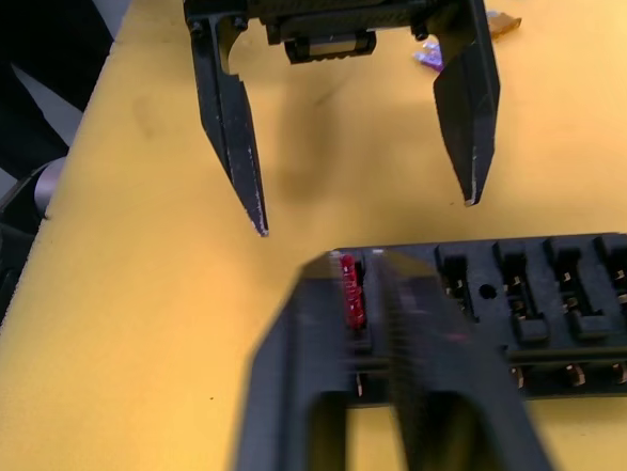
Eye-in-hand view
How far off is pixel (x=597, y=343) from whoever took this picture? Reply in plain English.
Relative to the camera, pixel (x=597, y=343) sits at a depth of 11.8 centimeters.

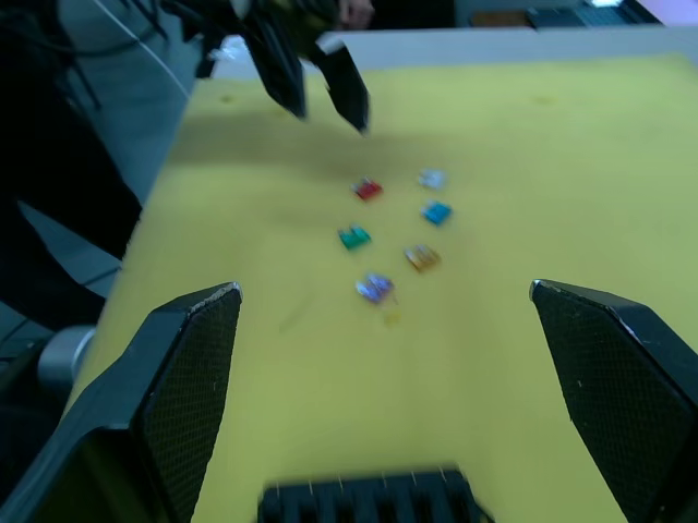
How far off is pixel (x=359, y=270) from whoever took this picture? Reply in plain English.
Relative to the camera, pixel (x=359, y=270) sits at a depth of 29.5 centimeters.

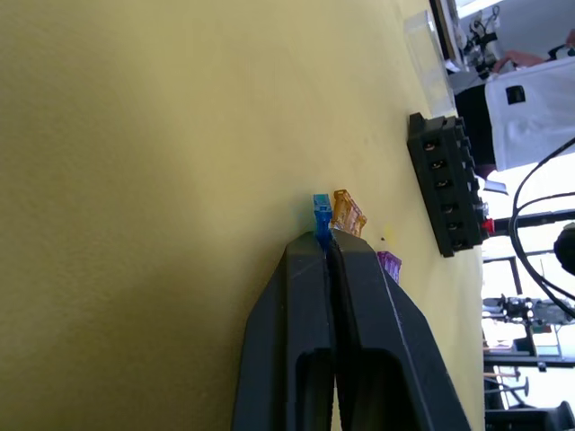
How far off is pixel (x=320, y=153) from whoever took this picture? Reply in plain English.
Relative to the camera, pixel (x=320, y=153) sits at a depth of 12.5 centimeters.

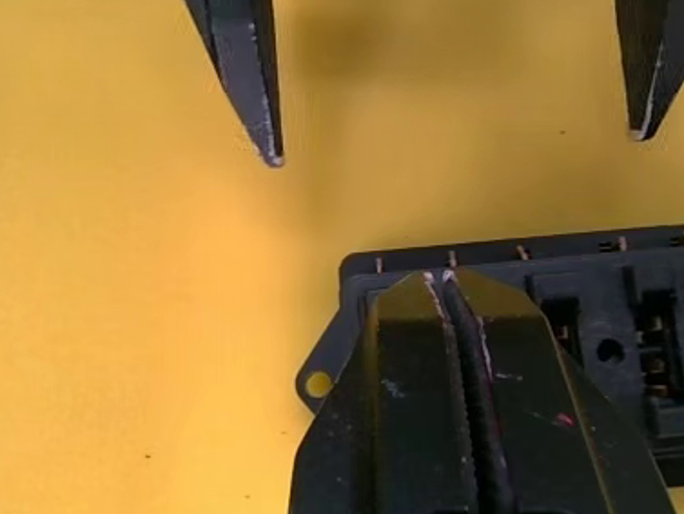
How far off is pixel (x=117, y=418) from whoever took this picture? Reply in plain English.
Relative to the camera, pixel (x=117, y=418) sits at a depth of 15.4 centimeters.

